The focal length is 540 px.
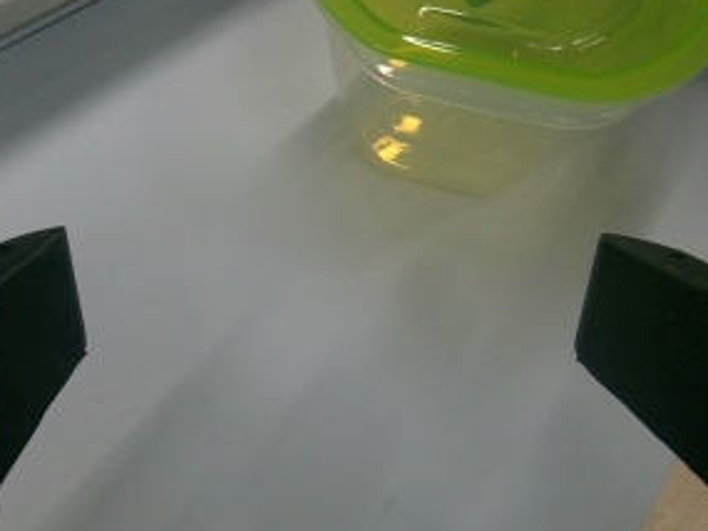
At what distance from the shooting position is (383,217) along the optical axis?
0.538 ft

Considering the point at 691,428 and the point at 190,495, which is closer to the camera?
the point at 691,428

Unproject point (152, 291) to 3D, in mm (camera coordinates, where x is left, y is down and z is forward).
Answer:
(54, 7, 140)

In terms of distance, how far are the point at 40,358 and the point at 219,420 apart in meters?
0.05

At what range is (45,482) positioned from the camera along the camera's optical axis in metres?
0.11

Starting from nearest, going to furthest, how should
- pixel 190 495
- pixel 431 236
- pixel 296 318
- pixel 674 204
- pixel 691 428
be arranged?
pixel 691 428
pixel 190 495
pixel 296 318
pixel 431 236
pixel 674 204

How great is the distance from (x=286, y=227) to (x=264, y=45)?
0.08m

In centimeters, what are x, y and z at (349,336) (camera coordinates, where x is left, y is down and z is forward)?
(0.2, 1.8, 14.2)

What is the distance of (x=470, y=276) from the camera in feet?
0.52

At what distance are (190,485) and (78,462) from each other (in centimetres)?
2.6

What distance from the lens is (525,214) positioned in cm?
17.3

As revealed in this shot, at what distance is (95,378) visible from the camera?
0.12m

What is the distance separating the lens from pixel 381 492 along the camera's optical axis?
0.12 meters

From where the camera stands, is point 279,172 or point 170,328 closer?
point 170,328

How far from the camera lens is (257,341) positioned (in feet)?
0.45

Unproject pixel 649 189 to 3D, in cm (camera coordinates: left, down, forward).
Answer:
(-9.5, -2.5, 18.6)

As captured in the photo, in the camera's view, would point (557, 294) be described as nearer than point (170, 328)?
No

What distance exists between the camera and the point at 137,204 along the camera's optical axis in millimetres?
154

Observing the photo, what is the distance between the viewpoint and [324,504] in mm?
119

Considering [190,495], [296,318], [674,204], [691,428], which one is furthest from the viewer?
[674,204]

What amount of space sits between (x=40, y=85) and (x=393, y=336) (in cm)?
14.6

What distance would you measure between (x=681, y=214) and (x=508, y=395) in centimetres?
9.1
